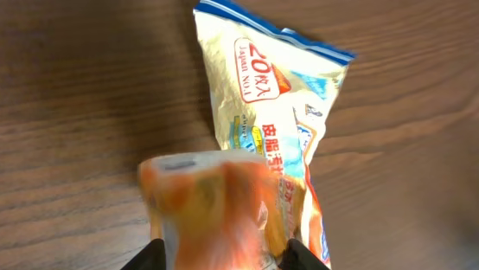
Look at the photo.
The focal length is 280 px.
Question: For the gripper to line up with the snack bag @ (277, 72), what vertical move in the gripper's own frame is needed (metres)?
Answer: Go 0.046 m up.

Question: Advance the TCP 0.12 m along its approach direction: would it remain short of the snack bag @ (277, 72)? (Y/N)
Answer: N

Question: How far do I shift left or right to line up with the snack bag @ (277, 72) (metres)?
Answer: It comes to 0.031 m to the right.

